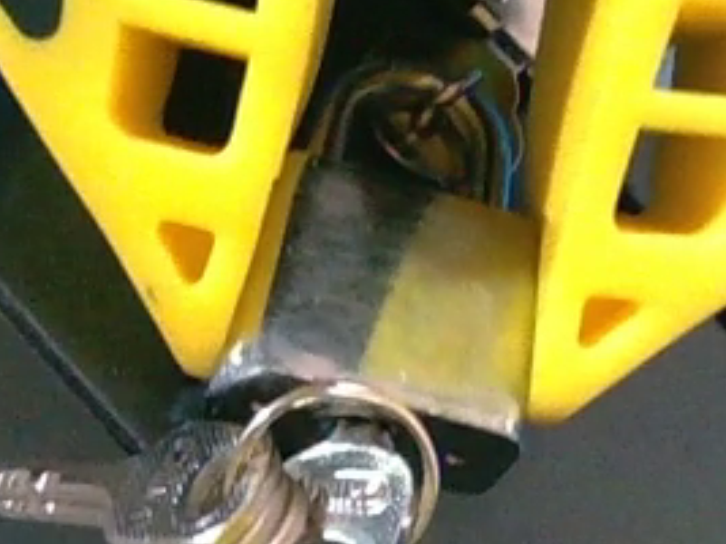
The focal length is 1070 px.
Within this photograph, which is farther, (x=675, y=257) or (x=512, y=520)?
(x=512, y=520)

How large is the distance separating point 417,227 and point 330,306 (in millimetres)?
11

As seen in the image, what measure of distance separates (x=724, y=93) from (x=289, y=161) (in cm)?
3.9

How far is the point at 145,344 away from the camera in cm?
11.7

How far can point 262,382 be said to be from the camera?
96 millimetres

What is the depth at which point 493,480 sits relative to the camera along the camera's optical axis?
0.334ft

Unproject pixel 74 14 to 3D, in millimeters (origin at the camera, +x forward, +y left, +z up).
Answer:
(84, 23, 20)

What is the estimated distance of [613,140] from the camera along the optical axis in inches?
3.41

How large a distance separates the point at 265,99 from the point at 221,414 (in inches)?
1.20

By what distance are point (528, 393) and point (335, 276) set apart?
0.069ft

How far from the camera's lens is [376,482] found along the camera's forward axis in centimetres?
9.6

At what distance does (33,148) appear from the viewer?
0.387 feet

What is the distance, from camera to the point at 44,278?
4.56 inches

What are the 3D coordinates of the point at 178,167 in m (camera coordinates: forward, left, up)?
(0.090, 0.015, 0.009)

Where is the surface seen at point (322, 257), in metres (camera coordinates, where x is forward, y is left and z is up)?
(0.099, 0.004, 0.001)

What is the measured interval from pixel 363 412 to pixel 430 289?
0.013 metres

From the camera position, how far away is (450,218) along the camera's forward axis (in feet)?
0.330

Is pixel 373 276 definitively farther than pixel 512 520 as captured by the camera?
No

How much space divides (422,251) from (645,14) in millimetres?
31

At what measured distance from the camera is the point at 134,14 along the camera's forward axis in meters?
0.083
